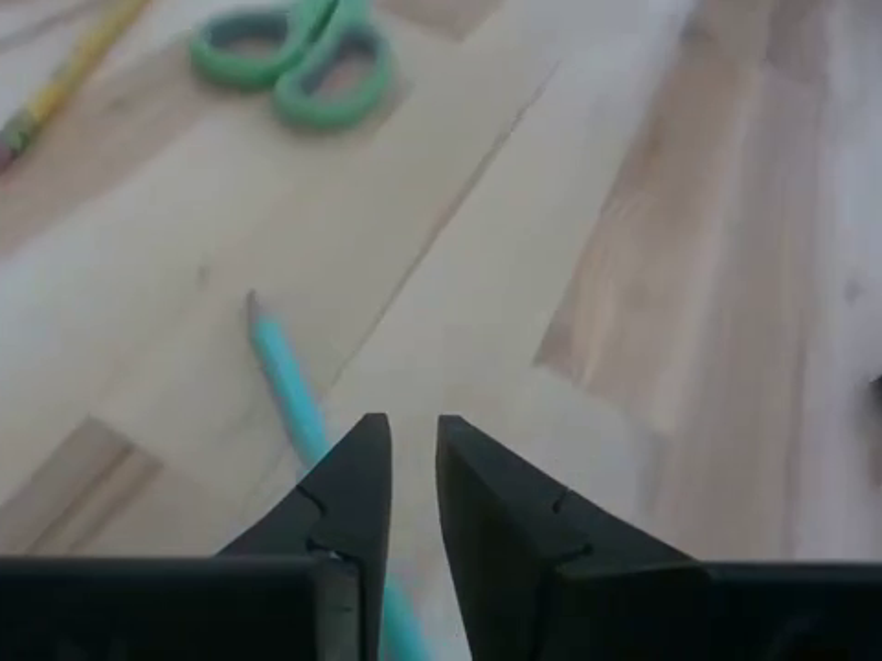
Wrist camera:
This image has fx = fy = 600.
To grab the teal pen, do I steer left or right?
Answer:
left
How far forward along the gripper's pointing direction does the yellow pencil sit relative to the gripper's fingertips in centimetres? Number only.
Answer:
10.7
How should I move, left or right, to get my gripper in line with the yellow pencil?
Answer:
left
